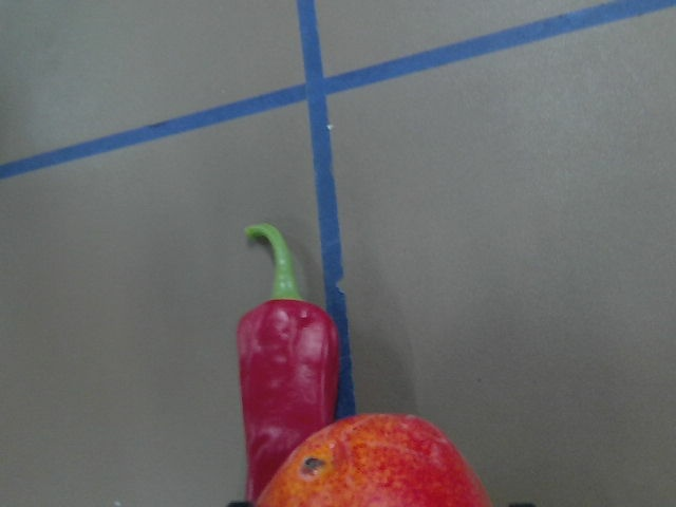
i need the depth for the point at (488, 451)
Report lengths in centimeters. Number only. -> 19.4
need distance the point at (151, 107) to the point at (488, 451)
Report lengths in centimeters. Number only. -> 25.1
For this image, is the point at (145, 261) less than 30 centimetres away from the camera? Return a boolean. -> True
